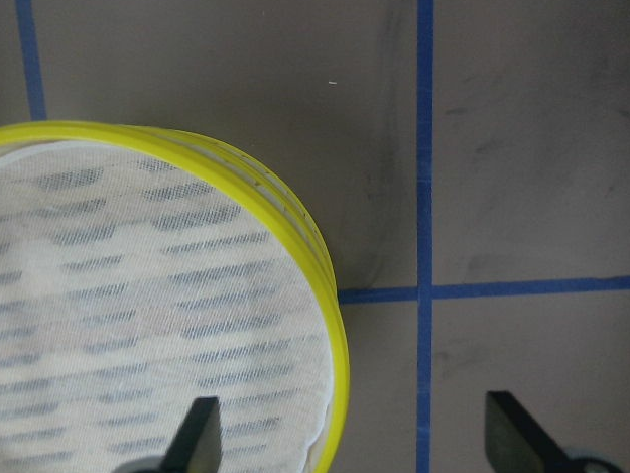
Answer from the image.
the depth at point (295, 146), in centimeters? It's about 30.0 centimeters away.
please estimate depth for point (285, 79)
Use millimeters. Looks like 292 millimeters.
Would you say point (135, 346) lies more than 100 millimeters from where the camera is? yes
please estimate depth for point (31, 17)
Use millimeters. Depth: 281 millimeters.
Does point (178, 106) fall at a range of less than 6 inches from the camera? no
